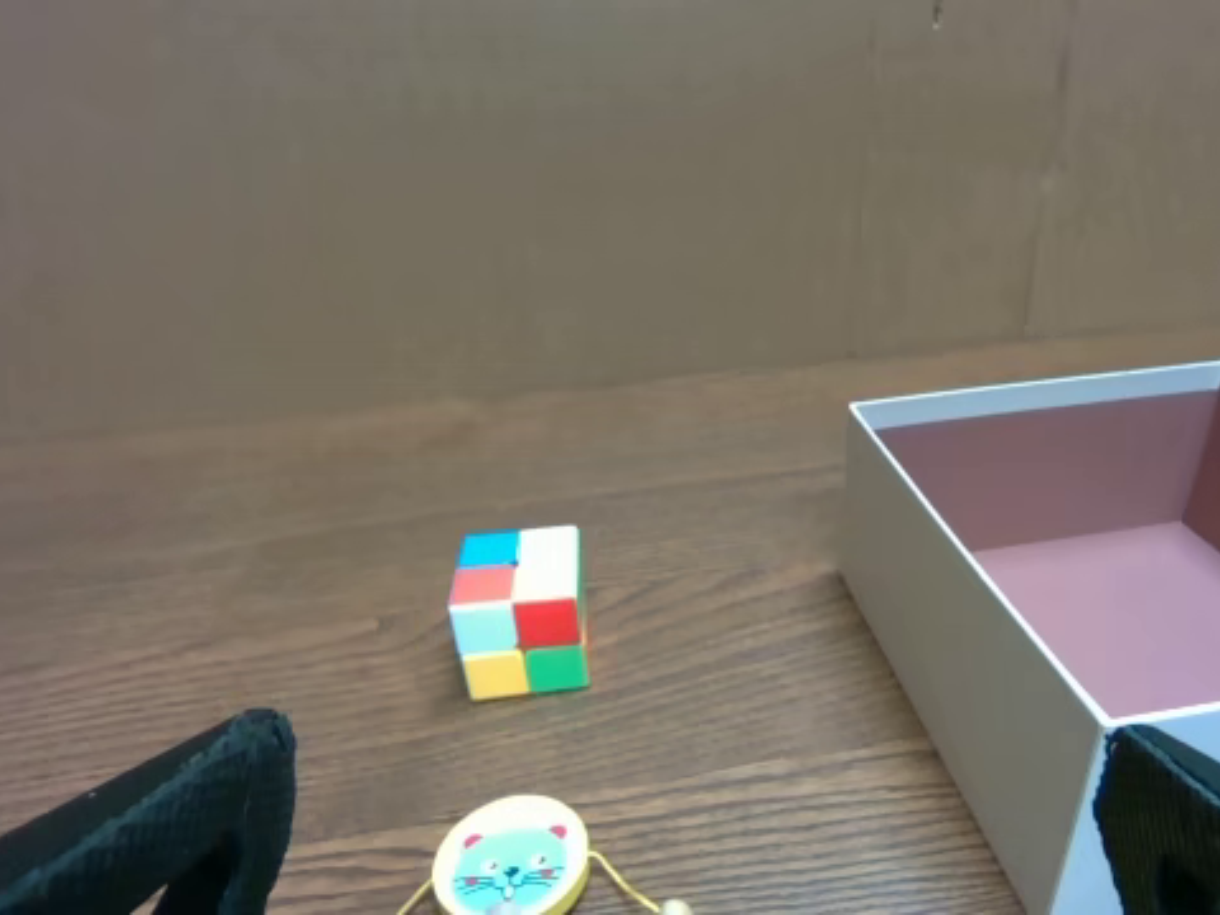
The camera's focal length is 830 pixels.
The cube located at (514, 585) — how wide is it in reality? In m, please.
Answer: 0.050 m
